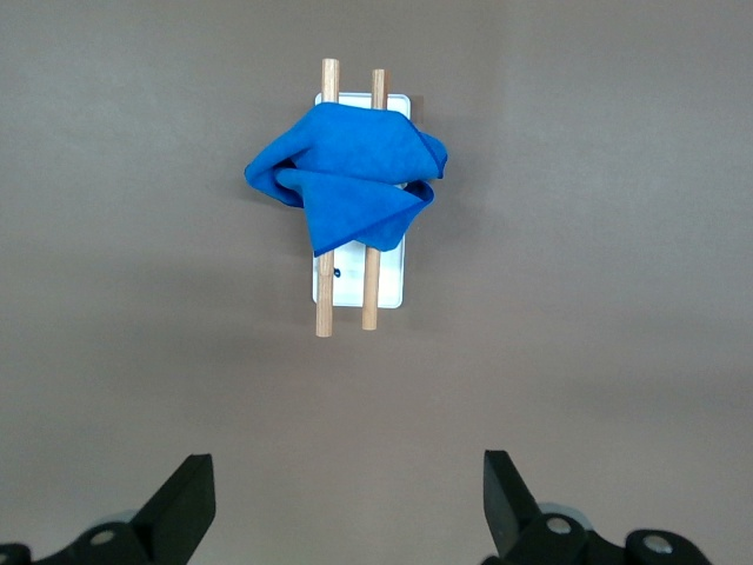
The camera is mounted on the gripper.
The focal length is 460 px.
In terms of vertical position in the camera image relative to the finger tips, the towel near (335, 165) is further up.
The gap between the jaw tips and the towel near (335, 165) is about 0.271 metres.
